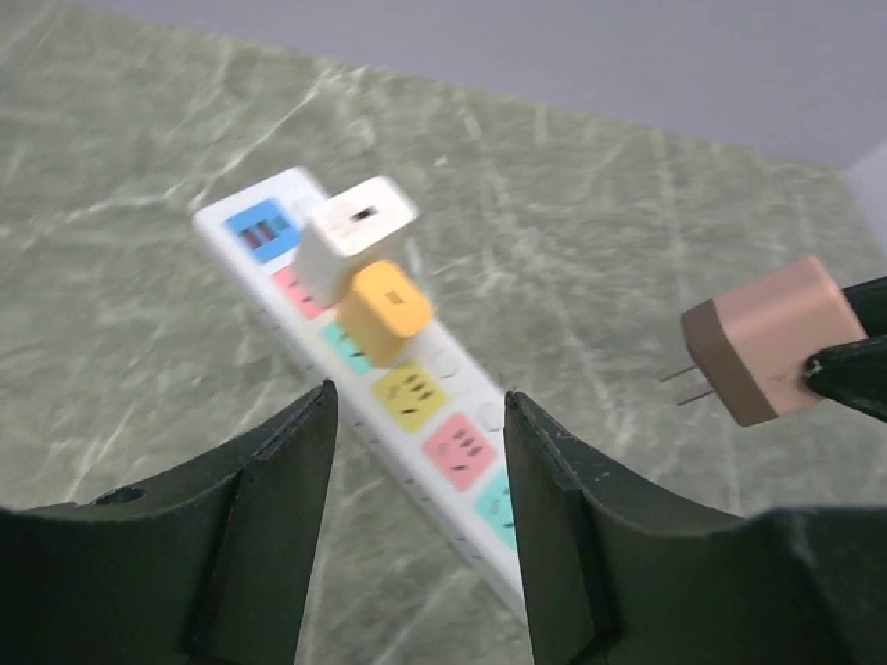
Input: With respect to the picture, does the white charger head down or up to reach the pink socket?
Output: down
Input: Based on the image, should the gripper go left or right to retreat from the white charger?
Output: right
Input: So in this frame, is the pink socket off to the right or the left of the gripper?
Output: right
